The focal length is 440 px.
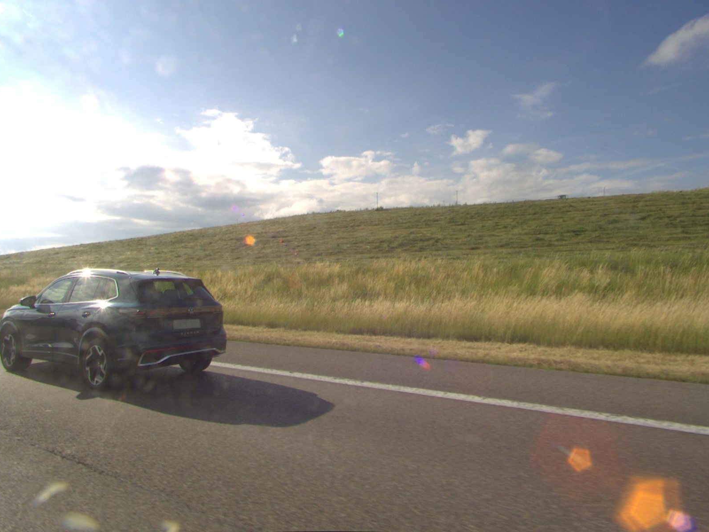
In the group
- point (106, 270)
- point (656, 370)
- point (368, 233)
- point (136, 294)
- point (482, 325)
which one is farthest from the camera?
point (368, 233)

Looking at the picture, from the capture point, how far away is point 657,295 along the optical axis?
17372 mm

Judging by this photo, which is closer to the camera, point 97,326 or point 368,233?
point 97,326

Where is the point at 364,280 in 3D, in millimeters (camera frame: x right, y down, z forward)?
(499, 773, 23561)

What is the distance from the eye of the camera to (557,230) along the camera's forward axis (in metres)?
39.2

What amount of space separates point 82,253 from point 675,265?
83.7m

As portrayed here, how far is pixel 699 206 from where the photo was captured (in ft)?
150

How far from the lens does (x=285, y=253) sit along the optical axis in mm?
46098

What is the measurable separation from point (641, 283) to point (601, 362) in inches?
484

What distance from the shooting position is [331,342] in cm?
1082

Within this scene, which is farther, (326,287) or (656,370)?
(326,287)

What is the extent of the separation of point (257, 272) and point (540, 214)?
35972 mm

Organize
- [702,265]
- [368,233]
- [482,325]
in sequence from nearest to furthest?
[482,325], [702,265], [368,233]

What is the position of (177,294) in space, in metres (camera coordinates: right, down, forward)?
(-2.69, 0.42, 6.46)

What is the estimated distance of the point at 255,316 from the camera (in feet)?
50.9

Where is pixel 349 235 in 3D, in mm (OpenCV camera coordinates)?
(-663, -3840, 56378)

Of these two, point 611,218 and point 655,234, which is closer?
point 655,234

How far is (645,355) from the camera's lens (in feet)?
30.9

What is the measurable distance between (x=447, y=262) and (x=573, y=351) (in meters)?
21.6

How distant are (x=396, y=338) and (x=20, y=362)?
8559 millimetres

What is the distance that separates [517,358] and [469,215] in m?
54.5

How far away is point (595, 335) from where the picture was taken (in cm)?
1051

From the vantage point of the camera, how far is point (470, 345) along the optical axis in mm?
10849
